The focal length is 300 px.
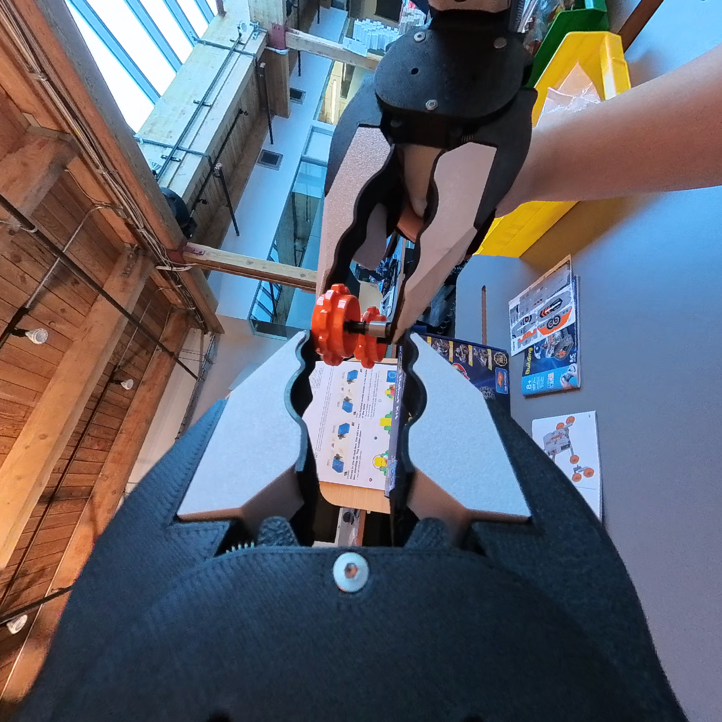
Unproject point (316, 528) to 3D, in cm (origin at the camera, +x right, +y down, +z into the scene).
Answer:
(-25.5, 95.8, 173.2)

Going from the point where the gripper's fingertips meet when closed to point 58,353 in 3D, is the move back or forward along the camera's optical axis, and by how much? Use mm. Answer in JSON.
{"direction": "forward", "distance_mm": 2569}

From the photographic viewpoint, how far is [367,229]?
179mm

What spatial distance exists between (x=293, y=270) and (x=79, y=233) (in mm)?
1900

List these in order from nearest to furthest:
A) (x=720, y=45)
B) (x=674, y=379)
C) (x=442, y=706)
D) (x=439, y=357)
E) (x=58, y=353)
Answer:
(x=442, y=706) < (x=439, y=357) < (x=720, y=45) < (x=674, y=379) < (x=58, y=353)

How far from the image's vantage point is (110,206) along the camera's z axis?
8.964 feet

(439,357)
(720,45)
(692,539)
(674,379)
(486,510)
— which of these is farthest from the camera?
(674,379)

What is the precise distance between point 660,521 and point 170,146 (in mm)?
5278

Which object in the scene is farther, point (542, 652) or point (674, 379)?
point (674, 379)

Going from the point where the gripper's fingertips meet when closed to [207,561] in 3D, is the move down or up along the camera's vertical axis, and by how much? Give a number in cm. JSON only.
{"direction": "down", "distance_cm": 4.9}

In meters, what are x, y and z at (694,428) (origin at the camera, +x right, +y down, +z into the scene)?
(0.332, 0.068, 0.302)

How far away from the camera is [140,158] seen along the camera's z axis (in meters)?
2.460

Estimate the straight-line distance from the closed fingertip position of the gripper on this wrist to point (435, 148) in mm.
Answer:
110

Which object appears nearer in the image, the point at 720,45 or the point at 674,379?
the point at 720,45

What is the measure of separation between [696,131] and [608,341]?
0.266m

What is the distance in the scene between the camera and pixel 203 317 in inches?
181.54

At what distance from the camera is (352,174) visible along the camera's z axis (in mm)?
155

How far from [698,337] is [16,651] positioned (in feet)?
17.090

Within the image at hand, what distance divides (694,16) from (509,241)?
0.327 meters

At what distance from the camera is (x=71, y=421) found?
8.723ft

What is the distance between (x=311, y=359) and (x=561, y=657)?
108 mm

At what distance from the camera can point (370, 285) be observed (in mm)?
2621

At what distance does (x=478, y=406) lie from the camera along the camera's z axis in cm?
8.9

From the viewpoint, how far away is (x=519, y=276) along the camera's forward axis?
65.3cm

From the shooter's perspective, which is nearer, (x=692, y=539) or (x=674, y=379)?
(x=692, y=539)

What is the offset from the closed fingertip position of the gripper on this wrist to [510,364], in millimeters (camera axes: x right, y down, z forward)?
(309, 23, 474)

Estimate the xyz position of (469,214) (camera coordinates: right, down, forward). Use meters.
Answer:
(0.050, -0.067, 0.139)
